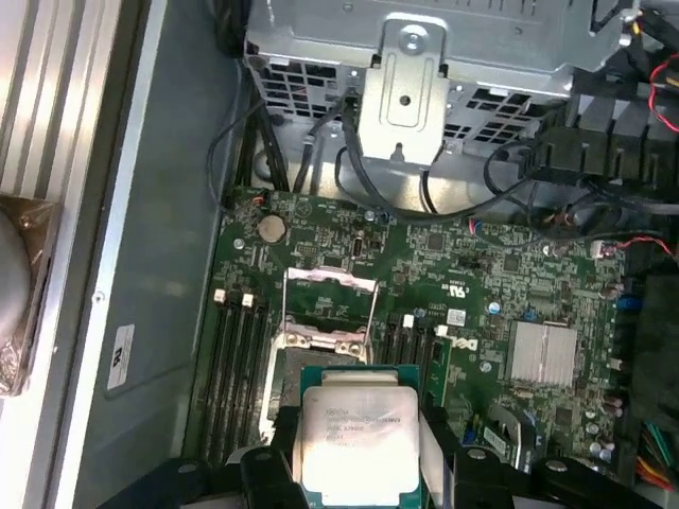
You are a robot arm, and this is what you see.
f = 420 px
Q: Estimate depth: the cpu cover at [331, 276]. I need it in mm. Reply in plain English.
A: Seen from the camera, the cpu cover at [331, 276] lies at a depth of 268 mm.
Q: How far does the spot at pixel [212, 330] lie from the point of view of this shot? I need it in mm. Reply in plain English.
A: Looking through the camera, the spot at pixel [212, 330] is about 313 mm away.
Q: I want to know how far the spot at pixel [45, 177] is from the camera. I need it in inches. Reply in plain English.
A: In camera coordinates, the spot at pixel [45, 177] has a depth of 13.7 in.
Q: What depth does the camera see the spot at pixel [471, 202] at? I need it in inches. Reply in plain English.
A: Looking through the camera, the spot at pixel [471, 202] is about 13.0 in away.
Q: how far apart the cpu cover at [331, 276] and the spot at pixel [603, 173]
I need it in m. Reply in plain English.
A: The distance from the cpu cover at [331, 276] to the spot at pixel [603, 173] is 0.171 m.
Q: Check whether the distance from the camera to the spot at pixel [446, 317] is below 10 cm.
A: No.
